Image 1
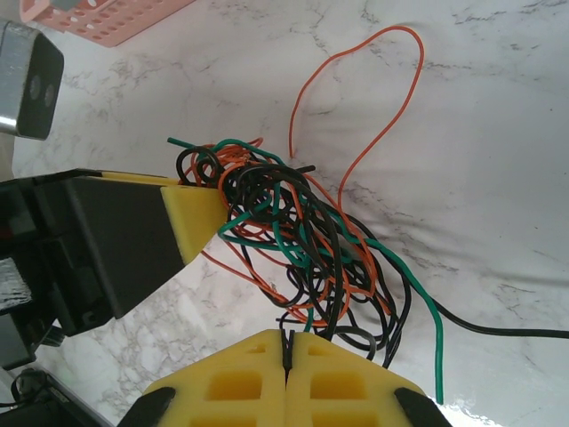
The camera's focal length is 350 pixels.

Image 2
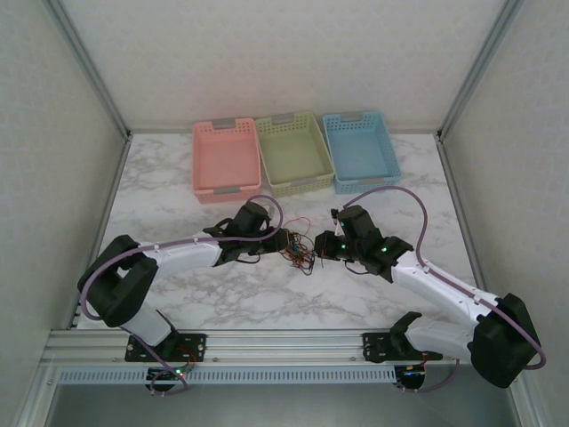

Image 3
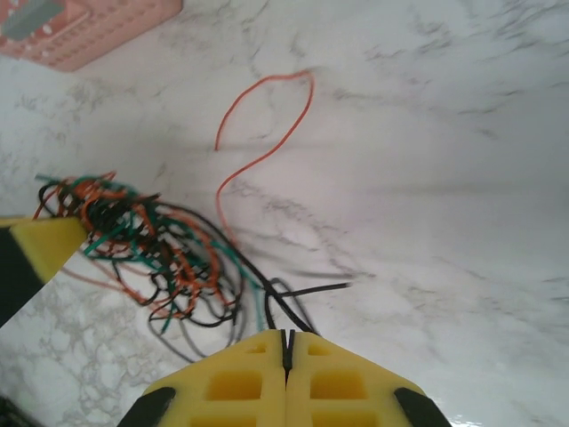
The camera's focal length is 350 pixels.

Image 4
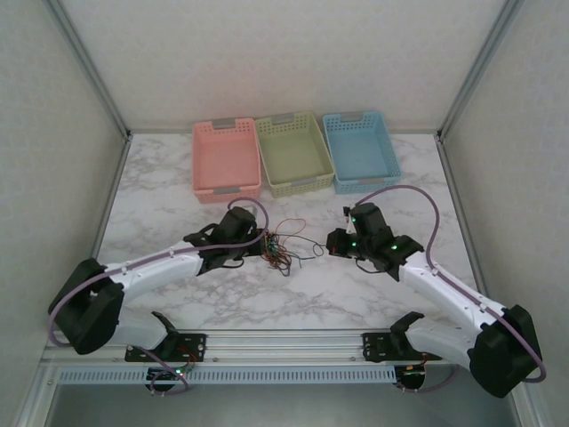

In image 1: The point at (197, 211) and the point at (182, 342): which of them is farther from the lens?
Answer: Looks like the point at (182, 342).
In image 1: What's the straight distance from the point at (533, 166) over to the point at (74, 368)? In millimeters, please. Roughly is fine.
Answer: Approximately 471 mm.
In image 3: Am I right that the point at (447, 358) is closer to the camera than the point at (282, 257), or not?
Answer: yes
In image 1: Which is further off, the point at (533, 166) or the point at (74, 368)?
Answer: the point at (74, 368)
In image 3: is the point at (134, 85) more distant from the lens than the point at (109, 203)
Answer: yes
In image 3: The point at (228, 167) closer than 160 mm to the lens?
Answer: no
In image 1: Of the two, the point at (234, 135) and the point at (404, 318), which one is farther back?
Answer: The point at (234, 135) lies farther out.
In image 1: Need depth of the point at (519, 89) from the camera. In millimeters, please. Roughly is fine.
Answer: I'd say 165 mm.
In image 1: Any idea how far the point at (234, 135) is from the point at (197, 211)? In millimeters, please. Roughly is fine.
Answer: Around 133 mm.
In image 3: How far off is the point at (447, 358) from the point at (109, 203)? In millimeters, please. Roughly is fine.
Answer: About 203 mm.
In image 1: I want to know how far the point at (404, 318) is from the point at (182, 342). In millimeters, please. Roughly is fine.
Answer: I get 190 mm.
